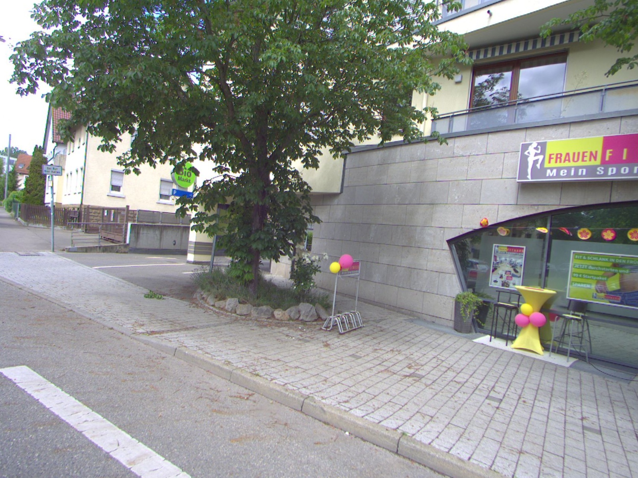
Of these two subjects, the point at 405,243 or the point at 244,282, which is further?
the point at 405,243

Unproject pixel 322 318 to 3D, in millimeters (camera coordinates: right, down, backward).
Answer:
(53, 1530, -7808)

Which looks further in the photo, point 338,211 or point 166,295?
point 338,211

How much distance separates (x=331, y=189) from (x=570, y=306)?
6843 mm

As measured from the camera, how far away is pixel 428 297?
9408 millimetres

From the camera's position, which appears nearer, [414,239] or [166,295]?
[166,295]

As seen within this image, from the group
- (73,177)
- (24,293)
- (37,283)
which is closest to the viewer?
(24,293)

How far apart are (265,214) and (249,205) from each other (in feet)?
1.39

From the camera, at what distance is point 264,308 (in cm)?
751

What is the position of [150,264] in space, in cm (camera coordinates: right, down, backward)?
(-598, 87, -1362)

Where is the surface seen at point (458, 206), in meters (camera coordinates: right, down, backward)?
(3.12, -0.71, -9.05)

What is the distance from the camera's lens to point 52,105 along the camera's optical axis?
5.70 m

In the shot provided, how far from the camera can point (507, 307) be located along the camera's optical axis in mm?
7680

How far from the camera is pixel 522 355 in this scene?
7077 millimetres

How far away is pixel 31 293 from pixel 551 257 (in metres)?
9.94

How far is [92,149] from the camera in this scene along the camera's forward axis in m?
24.7

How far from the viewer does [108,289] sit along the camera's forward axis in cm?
855

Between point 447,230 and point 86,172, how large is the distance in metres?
23.9

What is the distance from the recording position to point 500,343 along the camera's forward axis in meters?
7.89

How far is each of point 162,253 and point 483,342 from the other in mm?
15237

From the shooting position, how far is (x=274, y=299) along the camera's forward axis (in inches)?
326

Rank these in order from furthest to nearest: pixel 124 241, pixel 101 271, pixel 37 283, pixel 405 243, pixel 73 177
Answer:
pixel 73 177, pixel 124 241, pixel 101 271, pixel 405 243, pixel 37 283

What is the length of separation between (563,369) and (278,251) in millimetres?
5180
